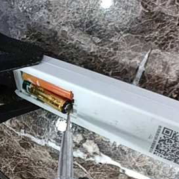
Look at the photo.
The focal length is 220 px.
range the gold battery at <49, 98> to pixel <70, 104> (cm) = 1.7
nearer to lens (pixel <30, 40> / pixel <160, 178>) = pixel <160, 178>
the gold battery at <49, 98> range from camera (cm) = 15.1
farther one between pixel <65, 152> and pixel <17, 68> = pixel <17, 68>
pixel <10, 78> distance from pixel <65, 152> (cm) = 8.6
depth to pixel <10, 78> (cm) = 17.0
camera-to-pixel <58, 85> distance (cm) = 14.1
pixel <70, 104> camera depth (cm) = 14.5
